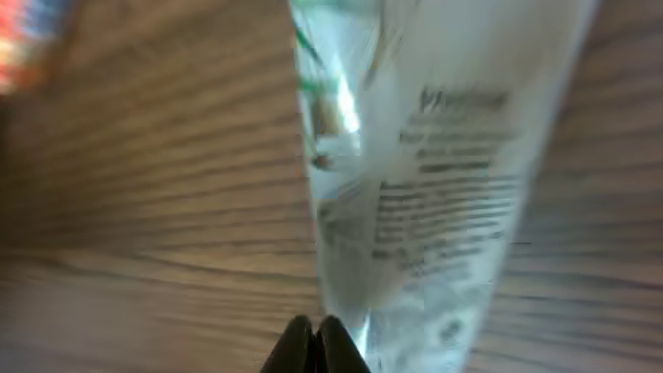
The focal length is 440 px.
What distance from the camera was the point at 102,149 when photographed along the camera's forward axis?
0.579 feet

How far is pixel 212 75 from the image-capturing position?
0.478 feet

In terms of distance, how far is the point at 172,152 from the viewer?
0.165m

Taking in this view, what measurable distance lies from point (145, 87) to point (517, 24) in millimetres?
124

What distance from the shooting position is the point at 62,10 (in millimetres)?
150

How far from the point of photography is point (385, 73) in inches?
4.85

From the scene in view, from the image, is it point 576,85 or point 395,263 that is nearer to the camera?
point 576,85

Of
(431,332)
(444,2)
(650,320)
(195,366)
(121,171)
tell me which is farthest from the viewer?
(195,366)

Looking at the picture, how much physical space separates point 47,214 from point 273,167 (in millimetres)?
132

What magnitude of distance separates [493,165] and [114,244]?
0.167 metres

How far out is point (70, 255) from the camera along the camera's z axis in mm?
213

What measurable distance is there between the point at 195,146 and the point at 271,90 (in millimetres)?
40

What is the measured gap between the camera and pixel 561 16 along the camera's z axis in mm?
106

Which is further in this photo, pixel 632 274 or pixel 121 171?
pixel 121 171

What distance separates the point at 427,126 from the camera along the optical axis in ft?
0.410

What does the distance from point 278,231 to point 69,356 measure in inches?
7.26

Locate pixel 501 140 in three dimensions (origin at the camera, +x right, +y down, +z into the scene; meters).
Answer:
(0.047, -0.013, 0.122)

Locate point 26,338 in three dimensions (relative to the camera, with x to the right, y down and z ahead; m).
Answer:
(-0.191, 0.095, 0.263)

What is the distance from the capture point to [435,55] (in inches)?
4.60

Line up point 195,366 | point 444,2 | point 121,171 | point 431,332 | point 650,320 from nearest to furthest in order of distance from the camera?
1. point 444,2
2. point 650,320
3. point 431,332
4. point 121,171
5. point 195,366

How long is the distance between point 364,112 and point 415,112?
0.015 m

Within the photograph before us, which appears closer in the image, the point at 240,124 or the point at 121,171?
the point at 240,124

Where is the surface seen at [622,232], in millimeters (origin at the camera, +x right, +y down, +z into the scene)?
(80, 13, 123)
